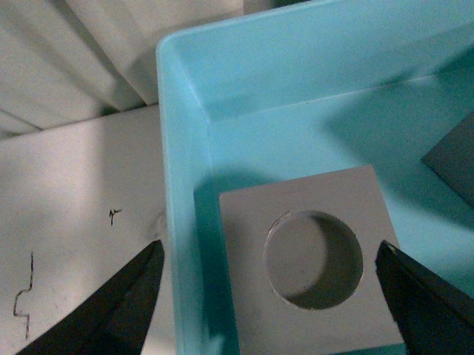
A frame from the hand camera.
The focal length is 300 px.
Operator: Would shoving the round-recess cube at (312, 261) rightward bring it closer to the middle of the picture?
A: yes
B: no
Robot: B: no
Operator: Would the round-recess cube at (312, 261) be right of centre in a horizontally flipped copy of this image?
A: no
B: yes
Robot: A: no
